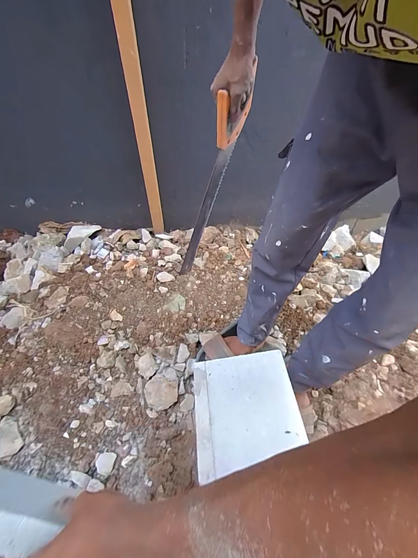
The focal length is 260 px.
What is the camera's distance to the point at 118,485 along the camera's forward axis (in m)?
0.66

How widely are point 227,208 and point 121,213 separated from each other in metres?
0.50

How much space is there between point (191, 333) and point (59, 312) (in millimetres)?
487

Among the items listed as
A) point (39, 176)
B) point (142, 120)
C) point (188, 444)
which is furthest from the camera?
point (39, 176)

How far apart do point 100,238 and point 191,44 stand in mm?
791

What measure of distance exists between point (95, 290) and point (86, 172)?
480 mm

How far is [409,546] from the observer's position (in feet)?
0.28

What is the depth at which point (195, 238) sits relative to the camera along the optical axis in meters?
0.70

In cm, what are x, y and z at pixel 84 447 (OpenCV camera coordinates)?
(-34.3, 46.4, 71.1)

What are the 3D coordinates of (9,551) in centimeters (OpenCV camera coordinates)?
(-18.0, 24.6, 23.3)

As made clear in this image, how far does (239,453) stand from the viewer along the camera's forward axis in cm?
45.8

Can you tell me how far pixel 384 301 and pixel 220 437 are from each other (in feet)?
1.25

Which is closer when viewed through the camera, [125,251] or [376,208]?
[125,251]

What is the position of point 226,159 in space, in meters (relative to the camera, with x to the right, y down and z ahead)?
(0.044, -0.298, 0.641)

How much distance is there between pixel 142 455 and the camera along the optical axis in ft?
2.31

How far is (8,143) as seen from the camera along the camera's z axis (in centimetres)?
103.7

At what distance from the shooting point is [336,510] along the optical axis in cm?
10.8

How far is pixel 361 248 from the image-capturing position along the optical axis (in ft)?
4.31

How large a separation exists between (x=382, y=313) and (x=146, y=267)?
2.788 ft

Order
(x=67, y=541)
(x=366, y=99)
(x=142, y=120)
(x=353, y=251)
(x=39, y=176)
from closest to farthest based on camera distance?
(x=67, y=541) < (x=366, y=99) < (x=142, y=120) < (x=39, y=176) < (x=353, y=251)

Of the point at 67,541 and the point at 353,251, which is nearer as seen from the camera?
the point at 67,541

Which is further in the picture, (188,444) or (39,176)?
(39,176)

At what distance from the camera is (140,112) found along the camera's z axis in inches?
34.89
